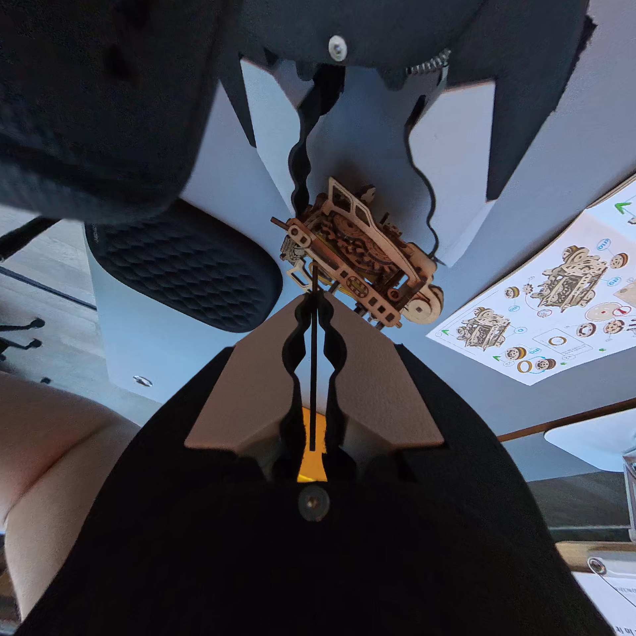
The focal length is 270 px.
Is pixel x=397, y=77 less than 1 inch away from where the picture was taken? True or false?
false
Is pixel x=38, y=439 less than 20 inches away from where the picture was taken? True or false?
true
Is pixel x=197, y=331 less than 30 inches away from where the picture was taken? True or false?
true
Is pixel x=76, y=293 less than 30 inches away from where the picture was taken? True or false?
false
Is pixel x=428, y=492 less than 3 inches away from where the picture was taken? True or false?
true
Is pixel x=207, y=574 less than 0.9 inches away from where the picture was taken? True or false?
false
